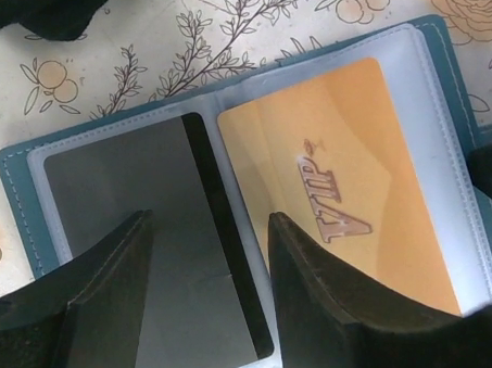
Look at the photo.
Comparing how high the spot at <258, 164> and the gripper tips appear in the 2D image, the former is higher.
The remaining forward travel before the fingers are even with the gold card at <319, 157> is 1.1 cm.
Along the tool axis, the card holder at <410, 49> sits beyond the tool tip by 4.4 cm.
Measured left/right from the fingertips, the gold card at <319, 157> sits 3.3 cm to the right.
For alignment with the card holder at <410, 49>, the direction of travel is right.
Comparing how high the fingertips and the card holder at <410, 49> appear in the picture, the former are lower.
